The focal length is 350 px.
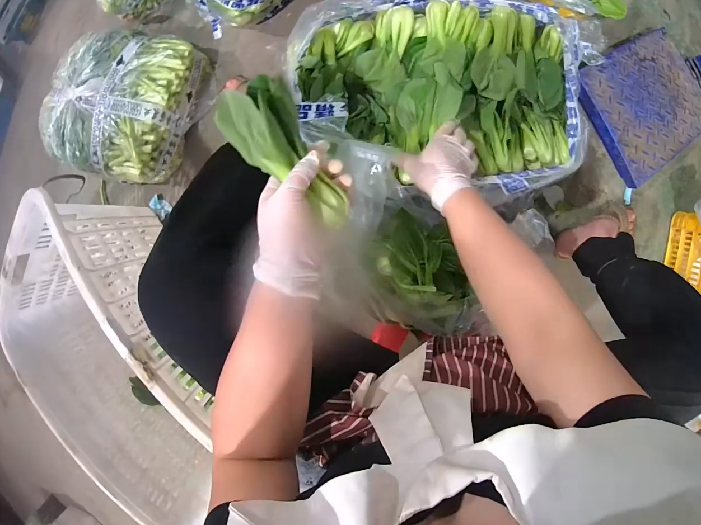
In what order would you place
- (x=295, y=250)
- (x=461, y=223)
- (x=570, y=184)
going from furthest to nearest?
(x=570, y=184)
(x=461, y=223)
(x=295, y=250)

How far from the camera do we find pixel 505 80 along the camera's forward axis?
0.47 m

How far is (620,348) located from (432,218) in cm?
40.6

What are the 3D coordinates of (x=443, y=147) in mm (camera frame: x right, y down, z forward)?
(127, -164, 456)

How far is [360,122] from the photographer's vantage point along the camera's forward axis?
1.761 feet

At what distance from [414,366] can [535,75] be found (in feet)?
1.69

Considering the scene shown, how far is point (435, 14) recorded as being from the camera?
433 millimetres

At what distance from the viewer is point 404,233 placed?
512 millimetres

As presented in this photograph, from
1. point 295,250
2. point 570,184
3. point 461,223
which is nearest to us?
point 295,250

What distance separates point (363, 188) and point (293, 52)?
0.32 m

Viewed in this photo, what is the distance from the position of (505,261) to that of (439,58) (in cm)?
33.8

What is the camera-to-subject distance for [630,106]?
1.652 feet

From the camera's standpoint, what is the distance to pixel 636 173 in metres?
0.54

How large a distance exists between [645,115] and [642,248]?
342 mm

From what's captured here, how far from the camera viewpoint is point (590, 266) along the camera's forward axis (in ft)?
1.80

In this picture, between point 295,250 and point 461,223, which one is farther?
point 461,223

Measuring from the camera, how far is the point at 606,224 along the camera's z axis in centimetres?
57.8

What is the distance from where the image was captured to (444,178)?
42.4cm

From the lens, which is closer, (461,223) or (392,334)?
(461,223)

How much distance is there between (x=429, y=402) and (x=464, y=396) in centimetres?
3.8

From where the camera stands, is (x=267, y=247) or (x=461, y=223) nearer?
(x=267, y=247)

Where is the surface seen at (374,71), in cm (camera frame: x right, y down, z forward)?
(2.7, -31.4, 50.5)

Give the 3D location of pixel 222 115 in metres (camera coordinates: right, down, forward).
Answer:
(-0.138, -0.148, 0.315)
